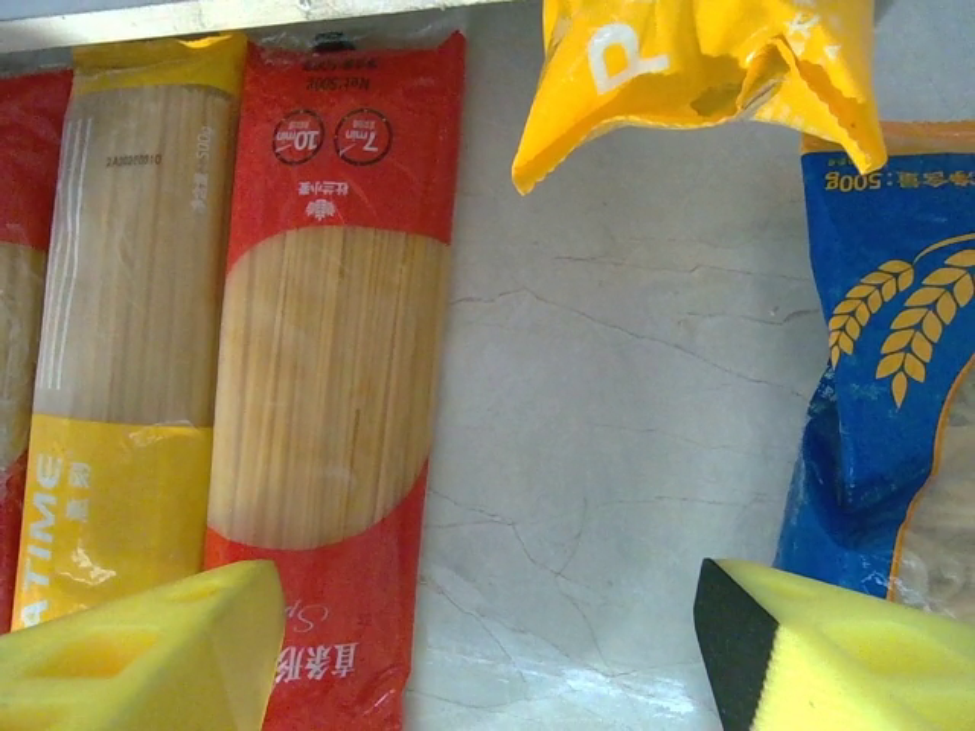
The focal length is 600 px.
Q: Would it be a mistake to say the yellow pack seen at x=675, y=64 is farther from the camera than the red spaghetti pack seen at x=351, y=133?
A: yes
Q: If a hand at the photo's centre reaches for the yellow pack seen at x=675, y=64, does it go right or left?
A: right
Q: If you cut the photo vertically between the red spaghetti pack seen at x=351, y=133 and the yellow pack seen at x=675, y=64, would the yellow pack seen at x=675, y=64 be on the left-hand piece?
A: no
Q: Assuming identical actual sizes, which would cover more pixels: the red spaghetti pack seen at x=351, y=133 or the yellow pack seen at x=675, y=64?
A: the yellow pack
